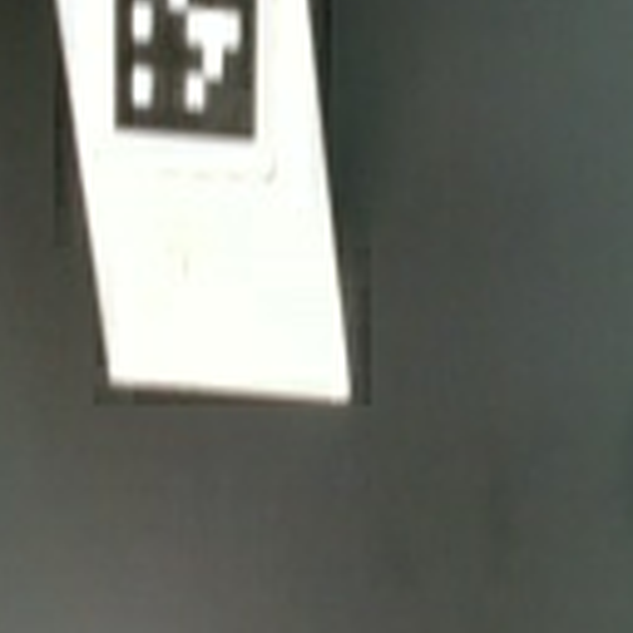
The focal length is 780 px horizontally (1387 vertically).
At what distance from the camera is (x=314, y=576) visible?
0.511 feet

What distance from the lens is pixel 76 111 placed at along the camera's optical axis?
11.3cm

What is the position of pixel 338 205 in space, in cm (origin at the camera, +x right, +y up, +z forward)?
(0.4, 1.2, 15.2)

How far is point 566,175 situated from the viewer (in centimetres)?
15.5

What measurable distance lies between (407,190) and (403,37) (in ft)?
0.05

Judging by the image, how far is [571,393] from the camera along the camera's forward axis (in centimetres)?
15.7

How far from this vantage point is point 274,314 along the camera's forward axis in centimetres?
11.7

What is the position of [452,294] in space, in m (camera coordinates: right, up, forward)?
(0.027, 0.002, 0.155)

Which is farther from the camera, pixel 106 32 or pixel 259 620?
pixel 259 620

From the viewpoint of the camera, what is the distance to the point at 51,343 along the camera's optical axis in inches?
5.90

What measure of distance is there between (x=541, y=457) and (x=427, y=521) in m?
0.02

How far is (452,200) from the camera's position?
153 mm

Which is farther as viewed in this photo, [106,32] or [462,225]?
[462,225]

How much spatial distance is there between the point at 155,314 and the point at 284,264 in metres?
0.02

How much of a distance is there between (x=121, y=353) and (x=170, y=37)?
0.03 meters

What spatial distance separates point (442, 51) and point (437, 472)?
47mm

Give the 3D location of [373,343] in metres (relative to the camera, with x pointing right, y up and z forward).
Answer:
(0.011, -0.003, 0.154)

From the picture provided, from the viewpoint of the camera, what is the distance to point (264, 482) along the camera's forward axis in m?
0.15

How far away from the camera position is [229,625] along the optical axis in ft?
0.51
